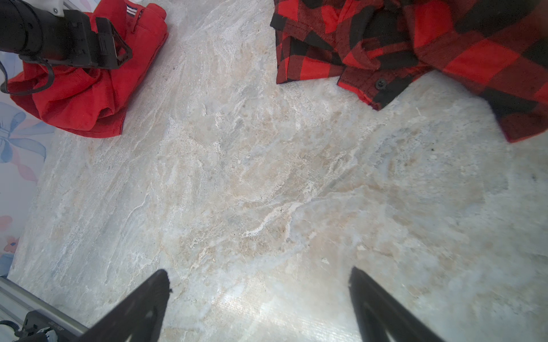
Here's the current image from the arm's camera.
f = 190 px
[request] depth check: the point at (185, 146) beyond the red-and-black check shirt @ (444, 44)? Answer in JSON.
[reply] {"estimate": true}
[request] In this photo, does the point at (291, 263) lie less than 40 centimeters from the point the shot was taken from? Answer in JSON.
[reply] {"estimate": true}
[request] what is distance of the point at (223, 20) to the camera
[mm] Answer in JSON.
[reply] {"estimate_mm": 379}
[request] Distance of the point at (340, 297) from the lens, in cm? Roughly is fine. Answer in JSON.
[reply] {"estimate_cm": 21}
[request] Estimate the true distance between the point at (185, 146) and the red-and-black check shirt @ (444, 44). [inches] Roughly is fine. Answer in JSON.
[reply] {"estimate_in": 14}
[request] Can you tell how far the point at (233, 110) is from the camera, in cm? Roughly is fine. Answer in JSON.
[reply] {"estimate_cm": 32}
